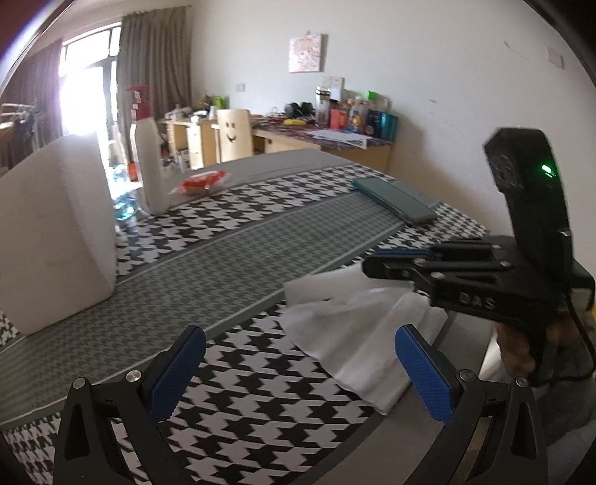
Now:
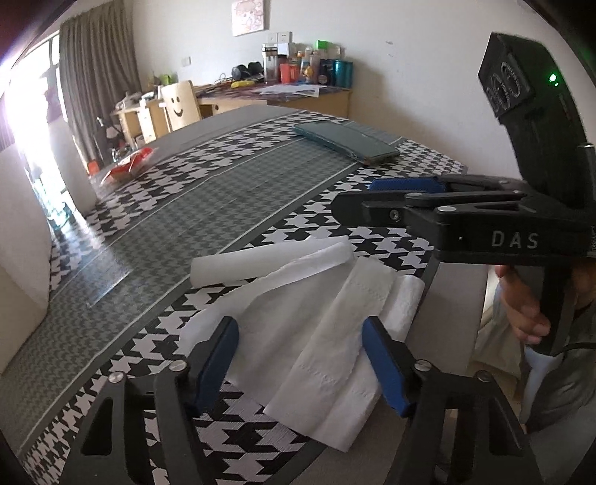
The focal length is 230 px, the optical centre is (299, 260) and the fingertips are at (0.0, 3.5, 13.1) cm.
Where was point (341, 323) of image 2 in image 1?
[388, 333]
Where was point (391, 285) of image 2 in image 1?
[423, 313]
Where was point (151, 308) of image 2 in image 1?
[246, 310]
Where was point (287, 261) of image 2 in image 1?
[355, 291]
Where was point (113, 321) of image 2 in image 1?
[203, 315]
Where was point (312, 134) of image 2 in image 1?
[368, 191]
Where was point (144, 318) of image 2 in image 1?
[238, 317]
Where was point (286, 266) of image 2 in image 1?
[352, 294]
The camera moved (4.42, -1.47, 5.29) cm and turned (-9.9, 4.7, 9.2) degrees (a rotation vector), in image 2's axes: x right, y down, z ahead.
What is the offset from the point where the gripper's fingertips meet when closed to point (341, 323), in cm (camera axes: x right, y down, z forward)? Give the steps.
Match in image 1: (388, 333)
Lens distortion: too large to triangulate
Estimated depth ≈ 11.1 cm
Right of the camera ≈ 2.1 cm
Down from the camera ≈ 3.2 cm
Offset = (right, down, depth) − fingertips = (2.1, 3.2, 11.1) − (0.0, 3.5, 13.1) = (2.1, -0.3, -2.0) cm
Between the fingers? maybe
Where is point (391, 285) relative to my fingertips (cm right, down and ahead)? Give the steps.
Match in image 1: (423, 313)
Lens distortion: too large to triangulate
Estimated depth ≈ 12.2 cm
Right of the camera ≈ 5.2 cm
Down from the camera ≈ 1.5 cm
Offset = (right, down, depth) − fingertips = (5.2, 1.5, 12.2) − (0.0, 3.5, 13.1) = (5.2, -2.0, -0.9) cm
Between the fingers? no
